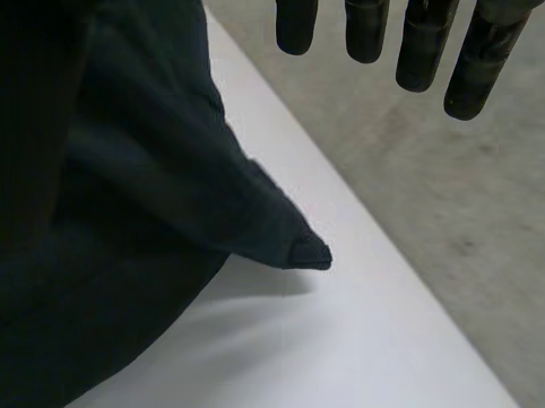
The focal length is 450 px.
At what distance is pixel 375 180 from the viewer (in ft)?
2.046

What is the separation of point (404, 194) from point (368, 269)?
153mm

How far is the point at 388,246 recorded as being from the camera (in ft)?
1.915

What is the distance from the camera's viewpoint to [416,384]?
1.267 ft

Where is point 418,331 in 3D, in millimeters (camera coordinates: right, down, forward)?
(157, 137, 469)

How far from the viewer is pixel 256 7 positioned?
29.21 inches

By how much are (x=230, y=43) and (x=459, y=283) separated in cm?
51.0

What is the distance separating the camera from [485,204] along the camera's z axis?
1.775ft

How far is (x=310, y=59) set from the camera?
0.684 metres

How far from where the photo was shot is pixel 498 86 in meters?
0.533

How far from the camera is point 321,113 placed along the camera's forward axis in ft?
2.207

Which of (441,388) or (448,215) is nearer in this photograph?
(441,388)

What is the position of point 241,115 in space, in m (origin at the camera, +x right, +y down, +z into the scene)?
(-0.039, -0.110, 0.563)

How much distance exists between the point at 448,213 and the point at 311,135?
0.233 meters

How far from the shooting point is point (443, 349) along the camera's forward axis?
0.479 m

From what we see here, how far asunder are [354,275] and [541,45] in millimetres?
341

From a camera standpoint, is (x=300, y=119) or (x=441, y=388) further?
(x=300, y=119)

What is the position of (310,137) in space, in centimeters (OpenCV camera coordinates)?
(5.8, -10.1, 68.4)

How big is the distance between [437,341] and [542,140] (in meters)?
0.260

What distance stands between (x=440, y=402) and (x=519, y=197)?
0.266 meters
